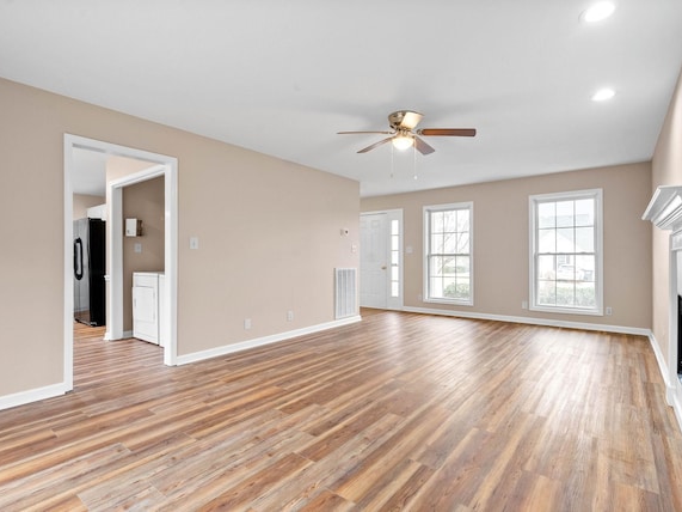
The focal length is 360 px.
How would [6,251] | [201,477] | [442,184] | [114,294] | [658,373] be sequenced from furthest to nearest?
[442,184], [114,294], [658,373], [6,251], [201,477]

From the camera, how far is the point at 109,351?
4314mm

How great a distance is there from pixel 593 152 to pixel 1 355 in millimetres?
6412

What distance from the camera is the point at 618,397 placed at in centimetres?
289

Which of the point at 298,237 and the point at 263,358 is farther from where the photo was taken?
the point at 298,237

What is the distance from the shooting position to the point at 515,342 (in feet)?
15.5

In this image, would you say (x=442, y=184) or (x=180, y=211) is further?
(x=442, y=184)

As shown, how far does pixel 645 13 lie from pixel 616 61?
533 millimetres

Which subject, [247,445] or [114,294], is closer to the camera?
[247,445]

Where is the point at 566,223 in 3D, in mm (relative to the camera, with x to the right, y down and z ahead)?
(3618, -528, 5863)

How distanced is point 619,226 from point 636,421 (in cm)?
387

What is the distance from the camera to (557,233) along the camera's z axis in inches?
234

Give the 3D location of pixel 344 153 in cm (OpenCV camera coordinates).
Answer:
(4, -133, 474)

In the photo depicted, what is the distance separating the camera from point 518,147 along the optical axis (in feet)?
14.7

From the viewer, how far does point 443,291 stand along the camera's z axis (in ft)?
23.6

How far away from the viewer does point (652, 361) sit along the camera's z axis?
386 centimetres

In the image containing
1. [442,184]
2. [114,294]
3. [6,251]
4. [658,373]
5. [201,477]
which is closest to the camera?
[201,477]

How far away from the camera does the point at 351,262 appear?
6.24m

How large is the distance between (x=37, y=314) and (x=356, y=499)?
2.80 m

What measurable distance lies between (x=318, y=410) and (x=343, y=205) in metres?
3.97

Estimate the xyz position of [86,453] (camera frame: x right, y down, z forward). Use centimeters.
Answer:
(-145, 113, 207)

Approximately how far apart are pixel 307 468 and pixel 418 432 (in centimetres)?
78

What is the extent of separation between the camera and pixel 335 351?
4316 mm
